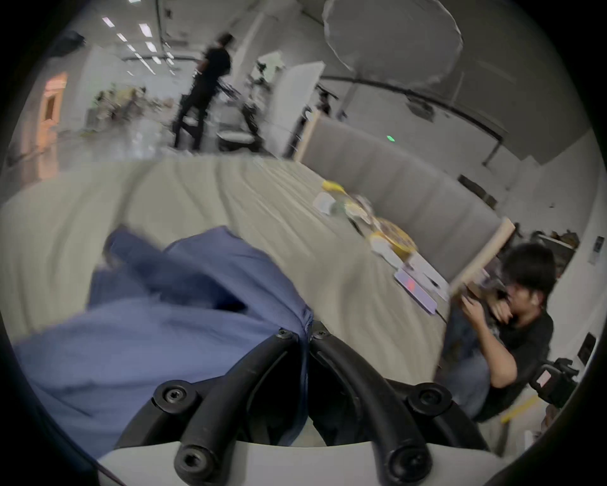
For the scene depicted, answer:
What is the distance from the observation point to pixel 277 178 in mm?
733

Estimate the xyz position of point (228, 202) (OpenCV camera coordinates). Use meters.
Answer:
(-0.205, -0.111, 0.456)

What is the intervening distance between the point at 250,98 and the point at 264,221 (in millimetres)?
2468

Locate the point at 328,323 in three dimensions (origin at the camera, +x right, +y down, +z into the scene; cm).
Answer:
(4.2, 13.4, 28.1)

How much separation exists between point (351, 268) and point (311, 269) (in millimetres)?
115

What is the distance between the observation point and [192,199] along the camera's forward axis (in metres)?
0.405

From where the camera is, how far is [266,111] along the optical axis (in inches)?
111.76

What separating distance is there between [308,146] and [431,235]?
824mm

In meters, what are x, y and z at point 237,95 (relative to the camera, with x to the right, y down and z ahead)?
(-0.880, -1.973, 1.749)

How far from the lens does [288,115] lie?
2.325 metres

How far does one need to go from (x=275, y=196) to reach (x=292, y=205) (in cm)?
6.8

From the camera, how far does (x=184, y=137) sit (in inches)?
88.96

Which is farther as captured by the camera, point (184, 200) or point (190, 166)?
point (190, 166)

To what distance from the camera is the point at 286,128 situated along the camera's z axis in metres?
2.371

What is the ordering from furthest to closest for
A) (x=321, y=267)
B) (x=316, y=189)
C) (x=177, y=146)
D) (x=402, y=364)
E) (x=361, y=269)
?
(x=177, y=146)
(x=316, y=189)
(x=361, y=269)
(x=321, y=267)
(x=402, y=364)

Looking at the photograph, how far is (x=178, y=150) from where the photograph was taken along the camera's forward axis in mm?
2039

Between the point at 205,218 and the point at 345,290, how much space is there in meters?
0.347

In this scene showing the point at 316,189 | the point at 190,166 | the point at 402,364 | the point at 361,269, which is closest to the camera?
the point at 402,364

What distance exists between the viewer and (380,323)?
32.0 cm

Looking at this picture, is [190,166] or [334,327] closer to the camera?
[334,327]

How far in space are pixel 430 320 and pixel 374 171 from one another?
645 mm

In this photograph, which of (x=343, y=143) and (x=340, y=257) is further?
(x=343, y=143)

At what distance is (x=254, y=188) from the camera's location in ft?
1.907
